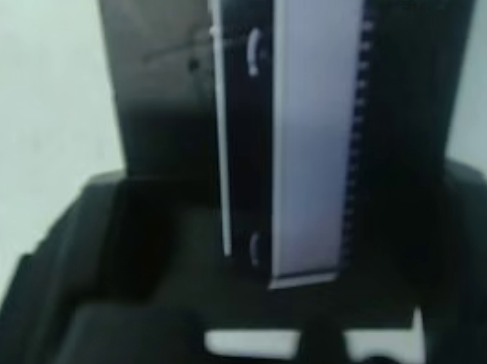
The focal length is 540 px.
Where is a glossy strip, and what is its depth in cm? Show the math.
Pixel: (328, 11)
Edge pixels: (272, 29), (362, 30)
Apparent size = √((362 − 272)² + (30 − 29)²) = 90 px
Actual size ≈ 1.3 cm
Distance from the camera = focal length × actual size ÷ apparent size = 540 × 1.3 ÷ 90 = 7.8 cm
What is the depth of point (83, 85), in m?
0.130
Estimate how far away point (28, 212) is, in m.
0.134
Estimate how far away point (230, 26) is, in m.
0.079
